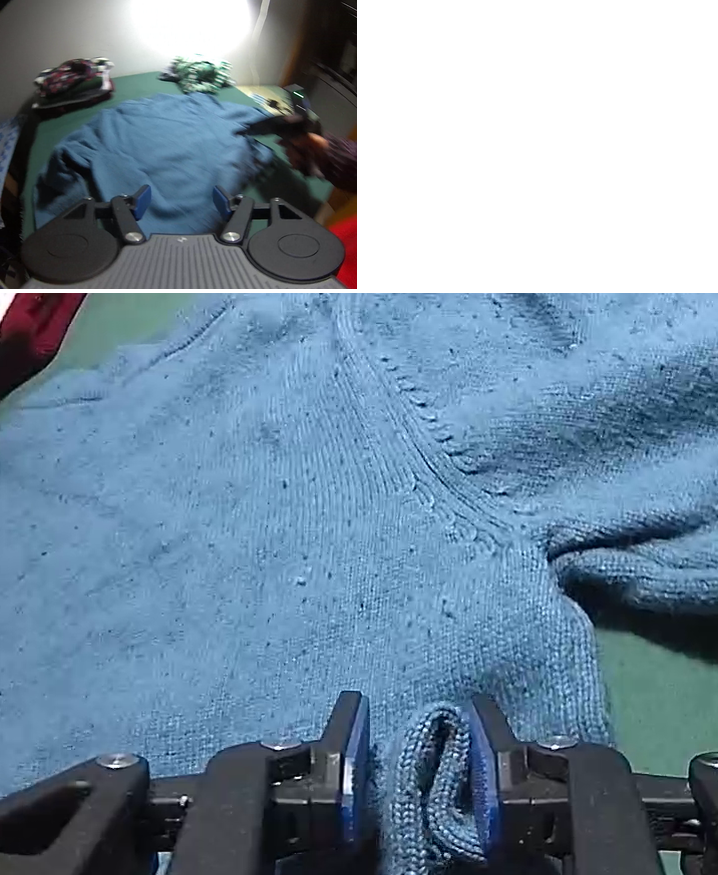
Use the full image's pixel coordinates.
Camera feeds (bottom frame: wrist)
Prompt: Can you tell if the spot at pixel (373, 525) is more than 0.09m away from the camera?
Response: yes

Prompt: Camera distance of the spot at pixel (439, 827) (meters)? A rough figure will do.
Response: 0.14m

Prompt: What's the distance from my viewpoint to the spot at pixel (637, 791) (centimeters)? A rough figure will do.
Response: 8cm

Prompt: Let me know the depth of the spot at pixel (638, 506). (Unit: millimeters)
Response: 170mm

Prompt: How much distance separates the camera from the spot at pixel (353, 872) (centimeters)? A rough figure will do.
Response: 14cm

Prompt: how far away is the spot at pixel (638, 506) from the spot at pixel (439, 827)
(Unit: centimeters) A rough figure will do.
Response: 9cm

